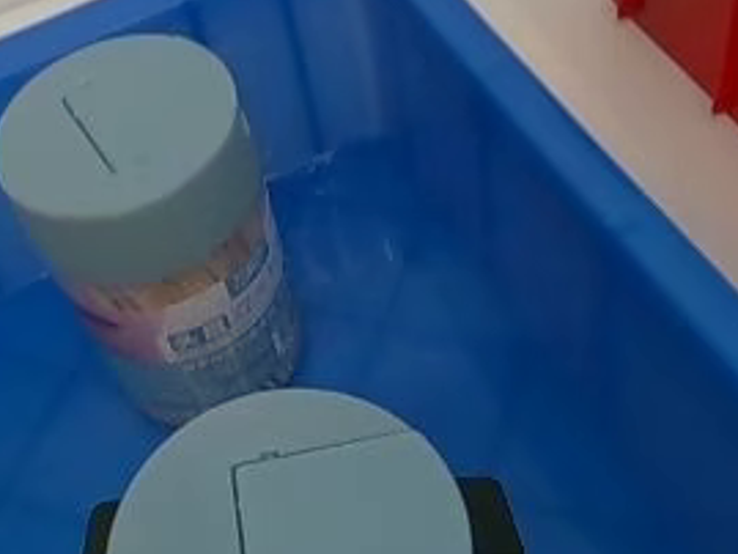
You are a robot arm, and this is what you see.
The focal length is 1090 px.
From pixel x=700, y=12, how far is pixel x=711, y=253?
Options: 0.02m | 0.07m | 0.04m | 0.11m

0.07m

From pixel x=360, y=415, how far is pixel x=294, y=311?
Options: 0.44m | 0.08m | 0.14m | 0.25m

0.08m

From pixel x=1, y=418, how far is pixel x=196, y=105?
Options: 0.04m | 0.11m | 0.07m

0.11m

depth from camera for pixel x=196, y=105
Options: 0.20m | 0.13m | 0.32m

0.20m

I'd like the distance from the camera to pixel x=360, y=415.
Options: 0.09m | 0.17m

0.17m

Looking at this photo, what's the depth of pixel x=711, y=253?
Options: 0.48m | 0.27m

0.27m

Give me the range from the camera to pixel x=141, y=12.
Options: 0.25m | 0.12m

0.25m

